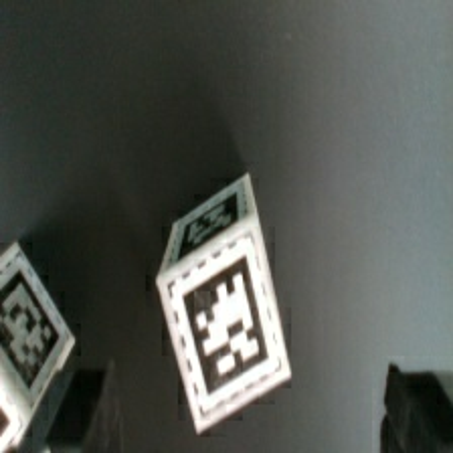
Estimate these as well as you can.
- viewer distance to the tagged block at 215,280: 9 centimeters
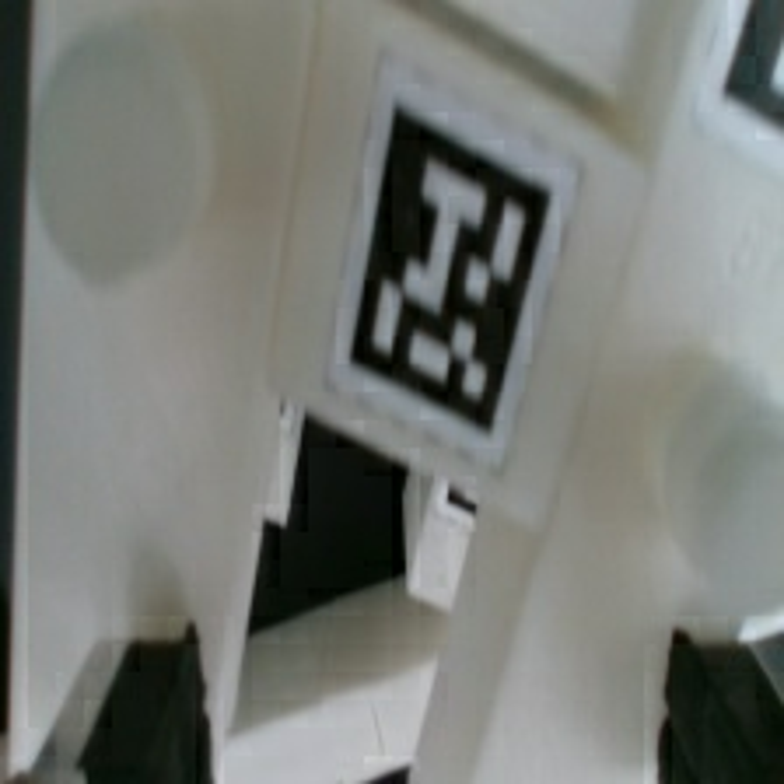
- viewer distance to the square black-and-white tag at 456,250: 7 centimeters
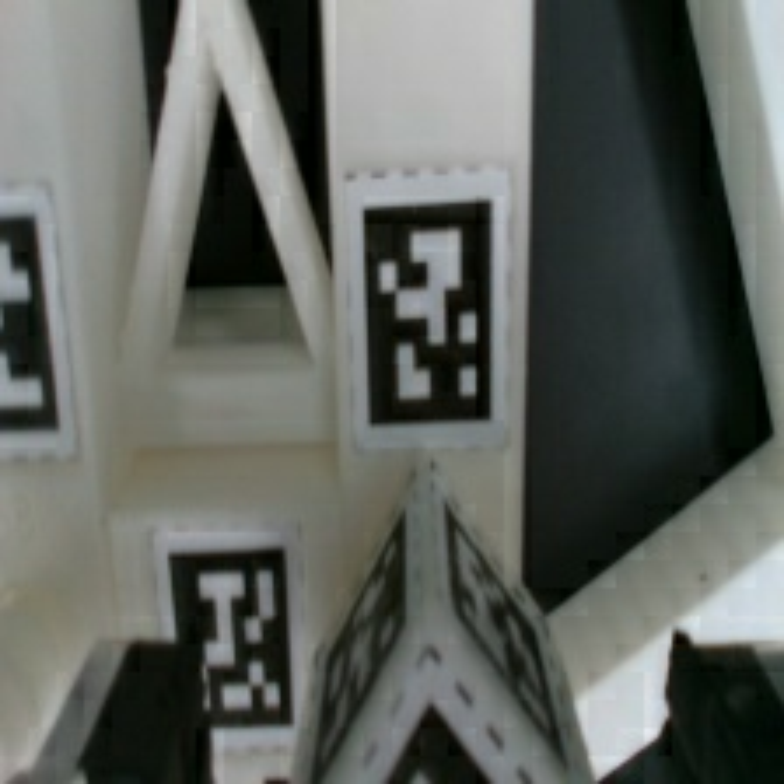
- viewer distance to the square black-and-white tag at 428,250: 8 centimeters
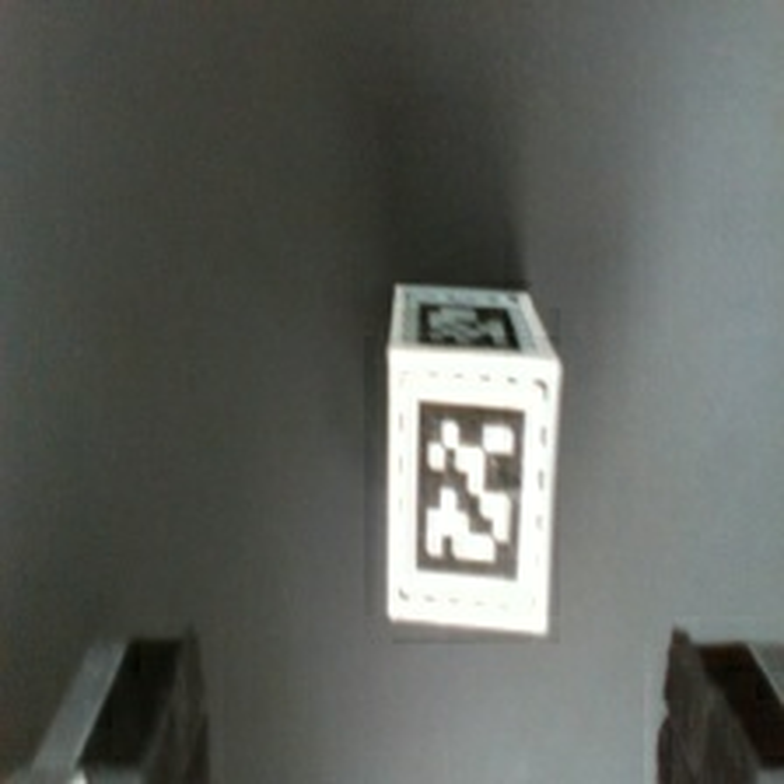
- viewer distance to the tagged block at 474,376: 10 centimeters
